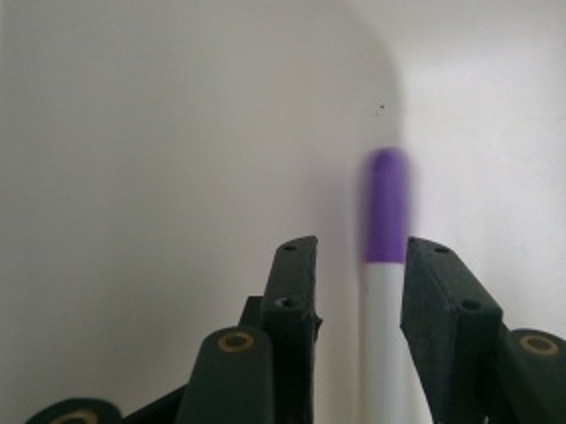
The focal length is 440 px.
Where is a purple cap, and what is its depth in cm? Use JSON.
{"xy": [387, 169], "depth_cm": 17.8}
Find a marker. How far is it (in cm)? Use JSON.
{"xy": [385, 379], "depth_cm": 16.6}
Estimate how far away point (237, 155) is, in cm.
11.4
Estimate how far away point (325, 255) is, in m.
0.162
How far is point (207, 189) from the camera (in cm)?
10.2
